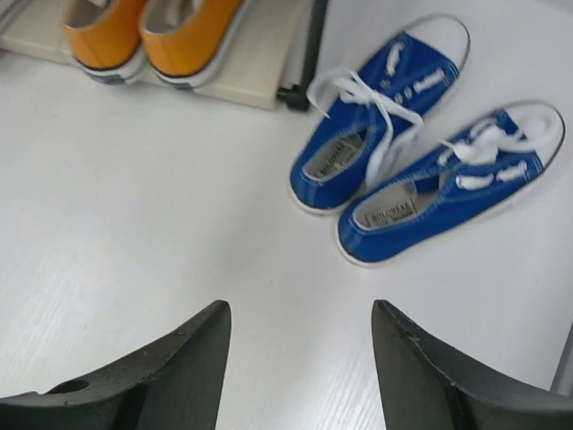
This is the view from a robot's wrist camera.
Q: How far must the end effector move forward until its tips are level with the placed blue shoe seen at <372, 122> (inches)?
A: 9.3
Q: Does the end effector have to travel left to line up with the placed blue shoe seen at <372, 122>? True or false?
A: False.
